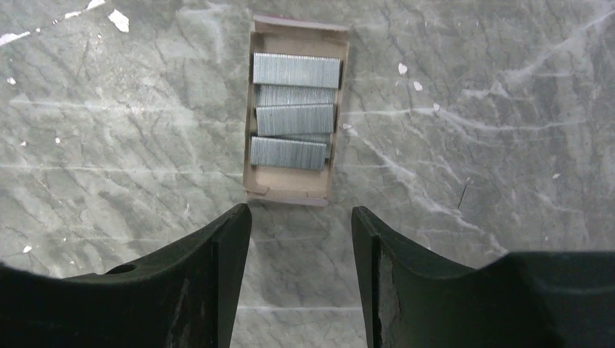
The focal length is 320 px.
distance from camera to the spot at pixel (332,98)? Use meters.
0.142
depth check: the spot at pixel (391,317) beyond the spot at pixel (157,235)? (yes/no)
no
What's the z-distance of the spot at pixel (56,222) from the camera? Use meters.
0.149
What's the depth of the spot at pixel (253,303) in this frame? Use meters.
0.166
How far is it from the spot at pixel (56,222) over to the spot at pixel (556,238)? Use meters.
0.255
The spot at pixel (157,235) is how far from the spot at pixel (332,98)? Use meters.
0.108
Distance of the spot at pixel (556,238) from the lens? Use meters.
0.167
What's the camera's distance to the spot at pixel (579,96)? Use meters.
0.148
